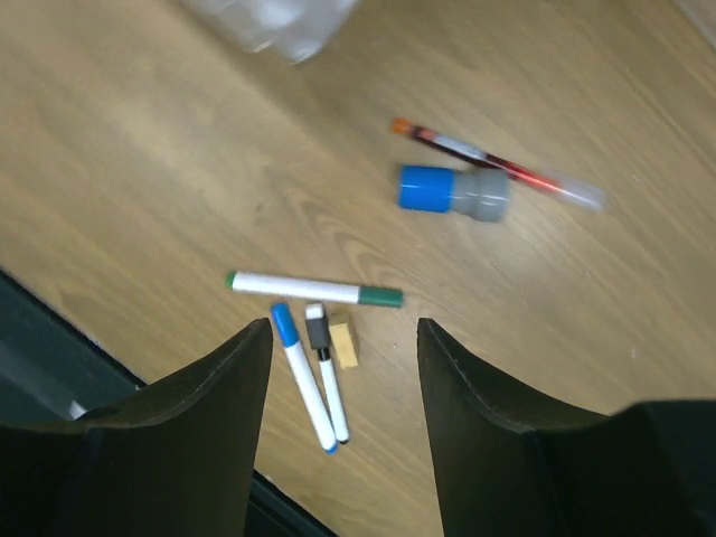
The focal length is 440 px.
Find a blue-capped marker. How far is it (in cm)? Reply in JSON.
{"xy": [300, 375], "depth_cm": 31.8}
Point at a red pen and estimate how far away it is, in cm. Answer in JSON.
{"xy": [528, 176], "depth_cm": 27.6}
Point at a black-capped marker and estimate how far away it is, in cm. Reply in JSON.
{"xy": [327, 370], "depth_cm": 31.6}
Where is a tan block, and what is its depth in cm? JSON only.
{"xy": [344, 341], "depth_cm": 29.6}
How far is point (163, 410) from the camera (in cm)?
7.6
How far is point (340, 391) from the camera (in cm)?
32.9
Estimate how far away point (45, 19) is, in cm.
27.5
